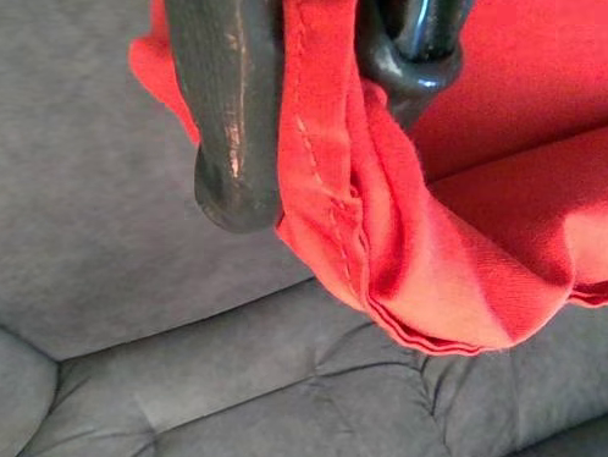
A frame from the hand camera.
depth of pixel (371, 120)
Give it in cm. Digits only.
6.1
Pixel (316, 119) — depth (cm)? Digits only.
5.6
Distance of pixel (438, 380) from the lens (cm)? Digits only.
70.5
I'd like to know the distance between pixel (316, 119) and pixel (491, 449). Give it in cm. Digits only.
75.7
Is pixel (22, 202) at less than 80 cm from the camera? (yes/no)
yes
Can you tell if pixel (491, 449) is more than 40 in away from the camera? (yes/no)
no
